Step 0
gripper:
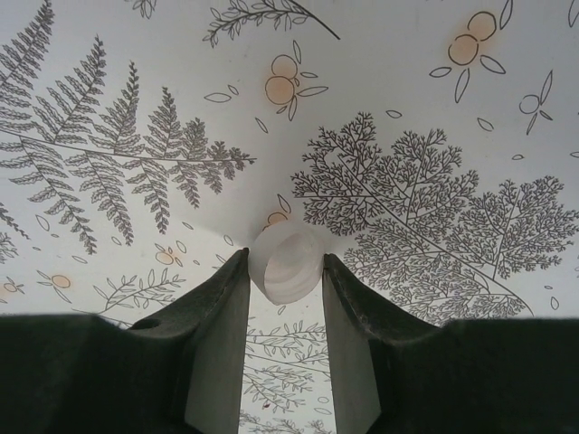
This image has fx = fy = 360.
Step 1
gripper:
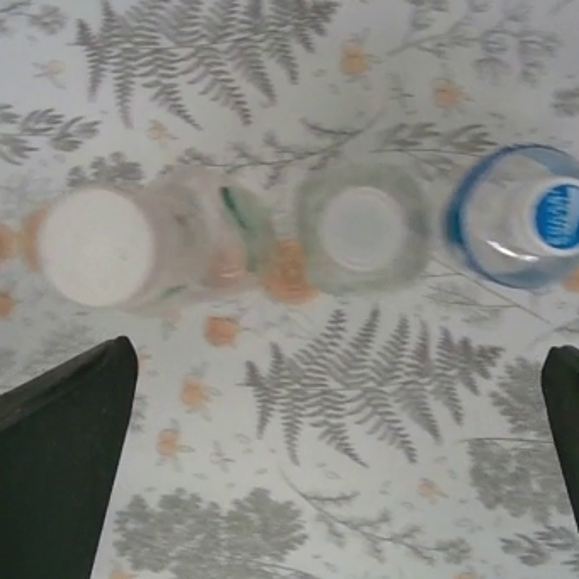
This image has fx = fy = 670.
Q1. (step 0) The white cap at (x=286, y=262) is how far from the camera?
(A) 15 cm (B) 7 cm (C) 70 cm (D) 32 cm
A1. A

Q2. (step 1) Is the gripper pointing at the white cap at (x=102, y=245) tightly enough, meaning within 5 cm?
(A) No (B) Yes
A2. A

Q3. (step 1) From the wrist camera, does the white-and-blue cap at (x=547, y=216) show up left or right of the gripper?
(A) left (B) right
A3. B

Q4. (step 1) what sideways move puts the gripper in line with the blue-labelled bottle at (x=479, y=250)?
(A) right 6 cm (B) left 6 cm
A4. A

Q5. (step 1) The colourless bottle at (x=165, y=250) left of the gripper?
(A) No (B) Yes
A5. B

